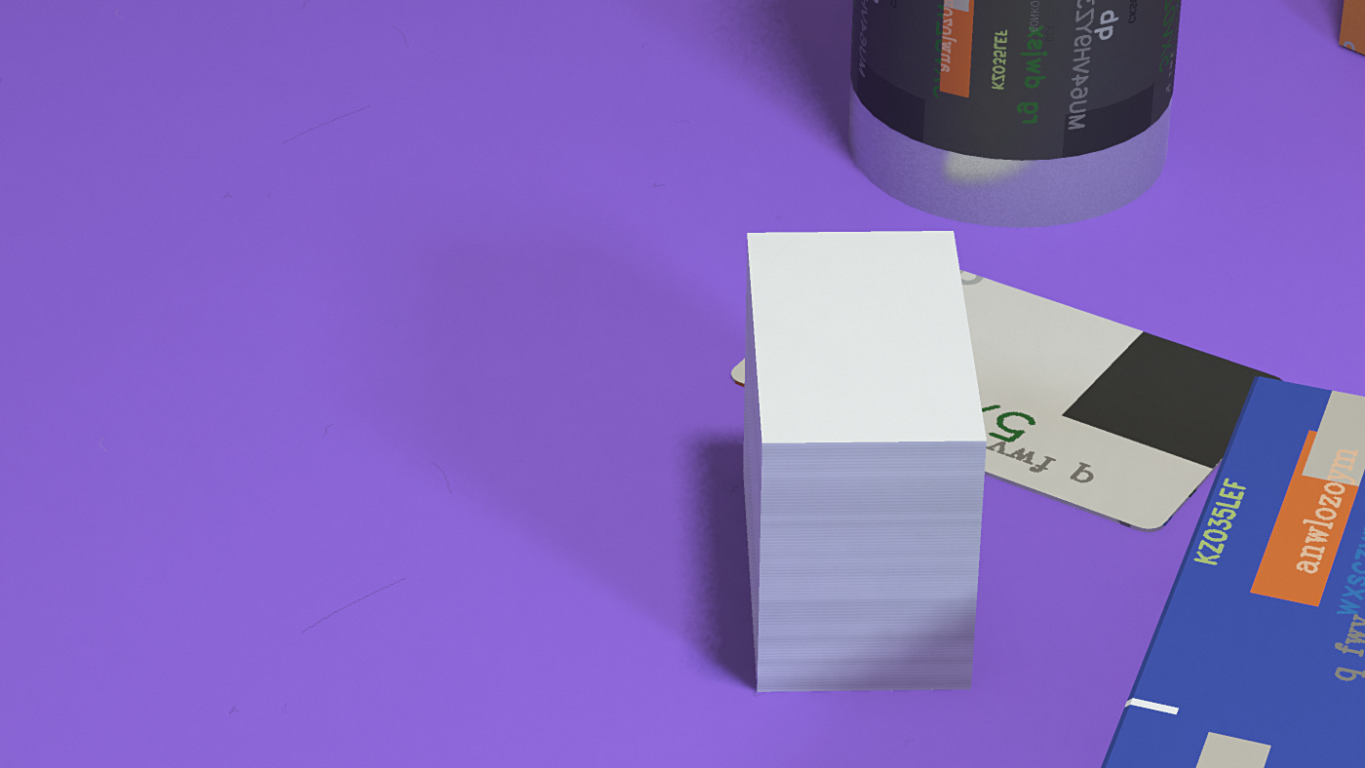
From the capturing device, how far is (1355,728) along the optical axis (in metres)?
0.524

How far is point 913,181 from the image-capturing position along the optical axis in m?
0.709

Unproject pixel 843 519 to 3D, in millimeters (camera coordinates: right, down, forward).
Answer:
(25, 21, 572)

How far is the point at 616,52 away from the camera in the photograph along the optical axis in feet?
2.499

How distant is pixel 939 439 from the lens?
1.852 feet

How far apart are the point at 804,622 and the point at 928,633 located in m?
0.020

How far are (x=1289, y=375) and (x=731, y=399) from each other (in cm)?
10.1

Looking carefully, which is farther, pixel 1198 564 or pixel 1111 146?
pixel 1111 146

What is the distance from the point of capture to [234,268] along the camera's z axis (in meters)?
0.693

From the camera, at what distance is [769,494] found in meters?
0.569

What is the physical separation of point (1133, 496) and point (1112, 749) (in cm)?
12.0

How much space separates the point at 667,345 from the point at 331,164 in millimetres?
91

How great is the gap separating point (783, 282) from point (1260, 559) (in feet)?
0.308

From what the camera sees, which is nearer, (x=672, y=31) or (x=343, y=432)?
(x=343, y=432)

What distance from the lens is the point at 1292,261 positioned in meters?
0.697

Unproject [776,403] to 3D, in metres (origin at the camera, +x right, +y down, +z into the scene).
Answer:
(0.015, 0.003, 0.572)

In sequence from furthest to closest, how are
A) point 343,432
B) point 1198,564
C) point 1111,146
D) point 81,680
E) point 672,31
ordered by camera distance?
point 672,31
point 1111,146
point 343,432
point 81,680
point 1198,564

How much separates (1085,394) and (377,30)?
0.622 feet

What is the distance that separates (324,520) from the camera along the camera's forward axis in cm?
62.8

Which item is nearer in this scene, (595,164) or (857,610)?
(857,610)

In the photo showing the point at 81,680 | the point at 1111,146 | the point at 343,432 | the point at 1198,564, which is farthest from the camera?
the point at 1111,146

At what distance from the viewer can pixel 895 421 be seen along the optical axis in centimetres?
56.8

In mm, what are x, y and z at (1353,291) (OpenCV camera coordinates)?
(125, -17, 688)
